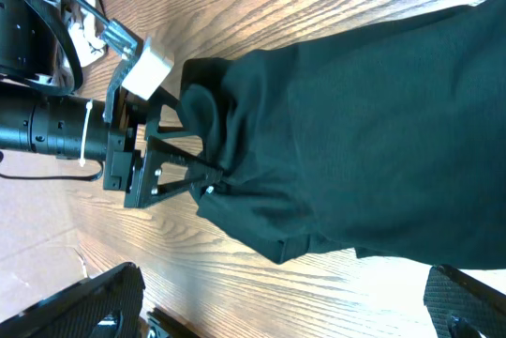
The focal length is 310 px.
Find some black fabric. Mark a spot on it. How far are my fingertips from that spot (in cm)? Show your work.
Where the fingertips would meet: pixel (283, 279), depth ≈ 9.5 cm
Black fabric: pixel (360, 125), depth ≈ 22.7 cm
Forward = object depth - fingertip depth = 22.7 - 9.5 = 13.2 cm
Right of the fingertips ≈ 5.7 cm
Down from the fingertips ≈ -6.6 cm
Distance = √(forward² + right² + down²) = √(13.2² + 5.7² + (-6.6)²) = 15.8 cm
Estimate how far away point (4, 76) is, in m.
0.239
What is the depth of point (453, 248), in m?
0.214
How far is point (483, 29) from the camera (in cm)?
17.8
